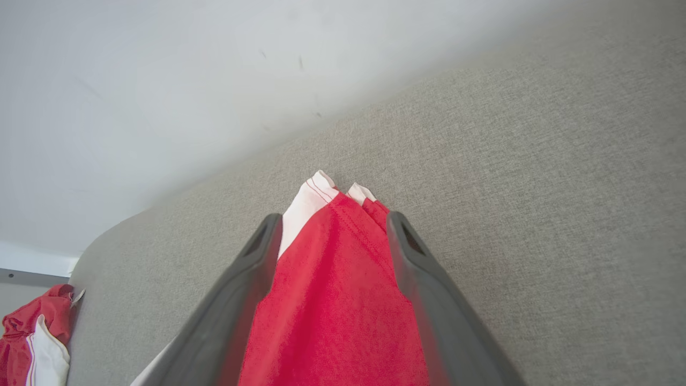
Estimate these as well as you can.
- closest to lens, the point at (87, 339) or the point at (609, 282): point at (609, 282)
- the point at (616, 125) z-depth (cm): 13
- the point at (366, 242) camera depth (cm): 16
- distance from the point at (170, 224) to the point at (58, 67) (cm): 25
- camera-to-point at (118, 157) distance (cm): 46
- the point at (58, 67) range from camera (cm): 31
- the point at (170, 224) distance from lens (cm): 34
